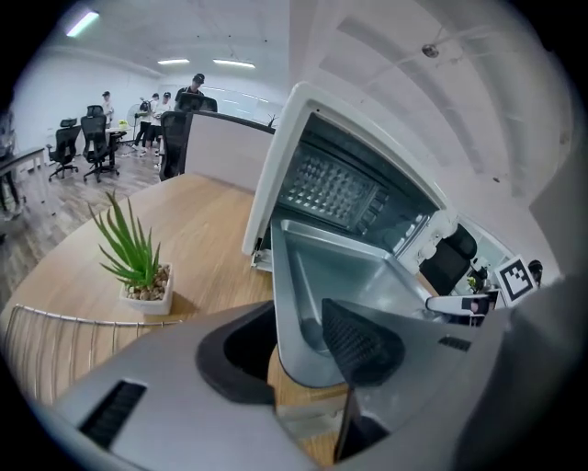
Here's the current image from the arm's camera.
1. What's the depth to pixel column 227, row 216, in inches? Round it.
13 in from the camera.
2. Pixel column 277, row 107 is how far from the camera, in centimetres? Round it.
Estimated at 335 cm.
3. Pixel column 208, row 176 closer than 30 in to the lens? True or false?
true
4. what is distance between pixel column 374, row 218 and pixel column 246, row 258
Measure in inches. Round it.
Looks like 15 in.
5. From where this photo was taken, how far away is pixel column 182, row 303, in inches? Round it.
5 in or so.
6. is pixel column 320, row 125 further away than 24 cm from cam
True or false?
false
